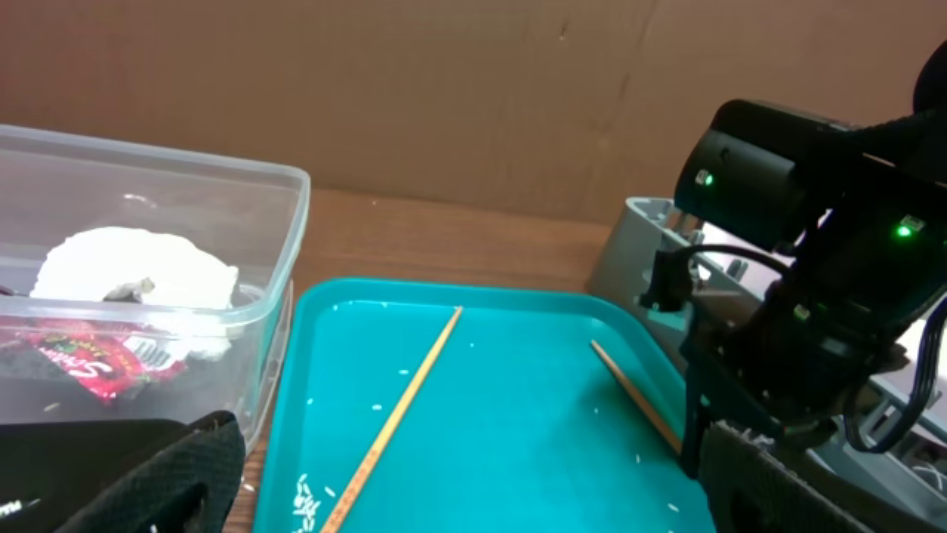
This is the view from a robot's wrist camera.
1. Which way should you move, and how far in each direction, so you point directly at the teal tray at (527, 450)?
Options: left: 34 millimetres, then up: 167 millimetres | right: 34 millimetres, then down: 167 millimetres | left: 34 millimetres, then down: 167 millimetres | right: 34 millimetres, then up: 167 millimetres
right: 34 millimetres, then down: 167 millimetres
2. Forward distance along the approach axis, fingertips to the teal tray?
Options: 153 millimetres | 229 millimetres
153 millimetres
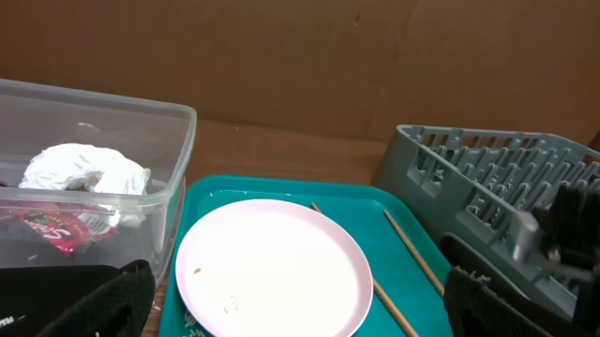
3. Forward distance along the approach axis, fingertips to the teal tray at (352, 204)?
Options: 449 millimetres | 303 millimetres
303 millimetres
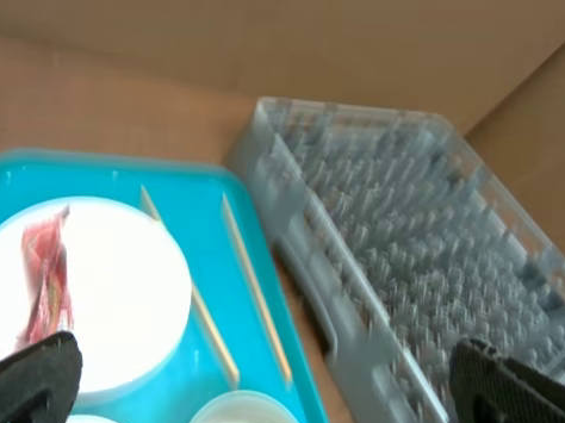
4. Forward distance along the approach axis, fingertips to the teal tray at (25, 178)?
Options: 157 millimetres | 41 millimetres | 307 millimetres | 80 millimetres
307 millimetres
